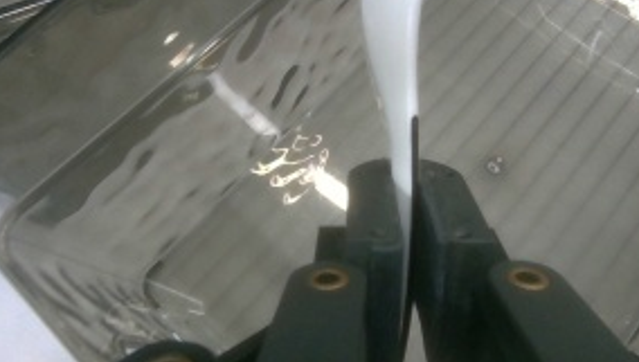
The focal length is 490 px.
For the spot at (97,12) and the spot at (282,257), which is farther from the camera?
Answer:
the spot at (282,257)
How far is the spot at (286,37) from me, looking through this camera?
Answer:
0.163 m
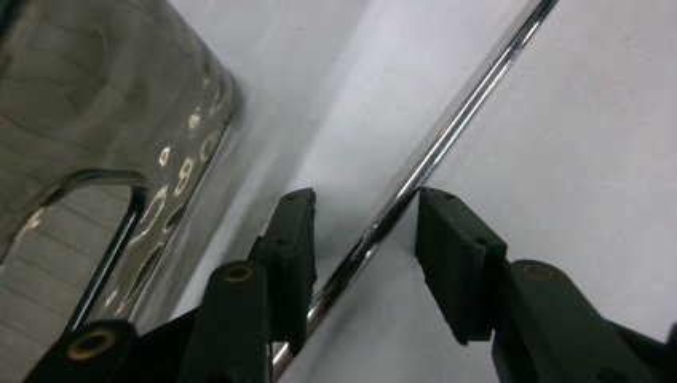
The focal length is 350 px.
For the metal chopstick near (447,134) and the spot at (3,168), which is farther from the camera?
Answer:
the metal chopstick near (447,134)
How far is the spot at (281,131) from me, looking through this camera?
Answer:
0.111 m
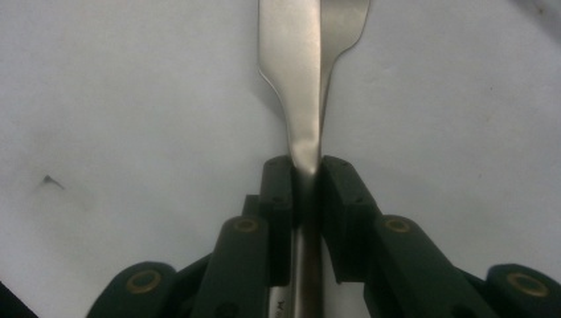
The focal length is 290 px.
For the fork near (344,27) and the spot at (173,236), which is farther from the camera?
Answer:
the spot at (173,236)
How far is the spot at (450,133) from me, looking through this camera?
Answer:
0.110 m
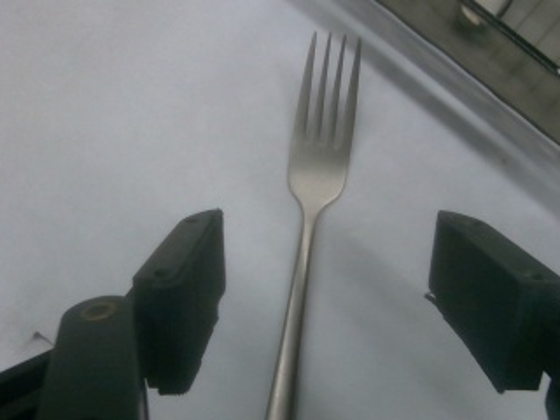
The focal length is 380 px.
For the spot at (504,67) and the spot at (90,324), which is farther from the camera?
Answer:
the spot at (504,67)
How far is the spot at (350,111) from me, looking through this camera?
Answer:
0.156 m
